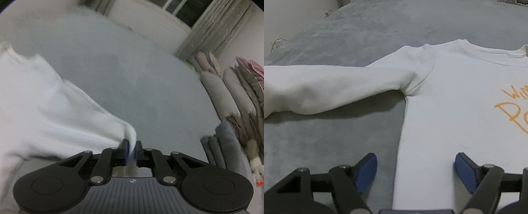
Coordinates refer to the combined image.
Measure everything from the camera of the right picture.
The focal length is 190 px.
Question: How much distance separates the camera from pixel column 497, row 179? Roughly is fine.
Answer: I'd estimate 8 centimeters.

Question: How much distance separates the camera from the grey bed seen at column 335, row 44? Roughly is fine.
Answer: I'd estimate 40 centimeters.

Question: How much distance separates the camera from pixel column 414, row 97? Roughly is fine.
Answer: I'd estimate 23 centimeters.

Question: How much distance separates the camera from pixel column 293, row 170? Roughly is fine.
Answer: I'd estimate 16 centimeters.

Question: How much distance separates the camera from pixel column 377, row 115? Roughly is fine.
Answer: I'd estimate 21 centimeters.

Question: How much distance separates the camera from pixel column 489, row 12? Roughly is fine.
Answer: I'd estimate 71 centimeters.

